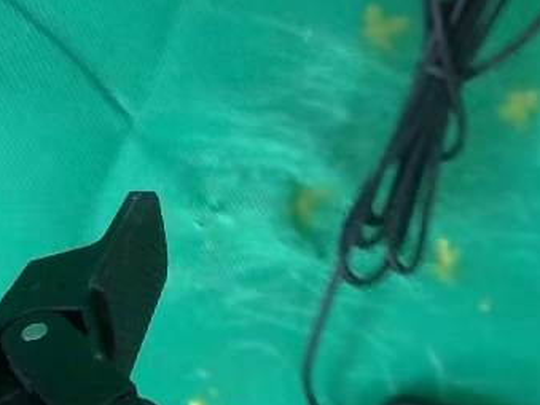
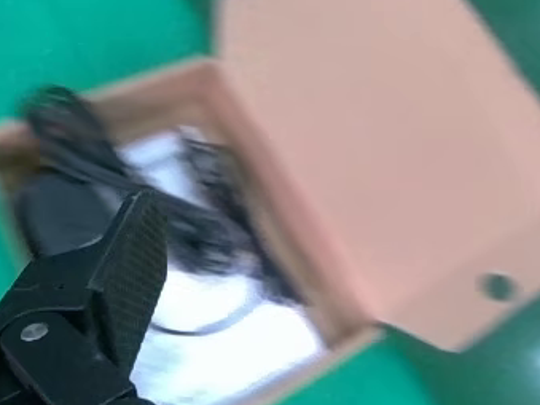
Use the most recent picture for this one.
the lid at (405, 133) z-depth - 545 mm.
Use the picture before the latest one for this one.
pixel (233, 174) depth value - 218 mm.
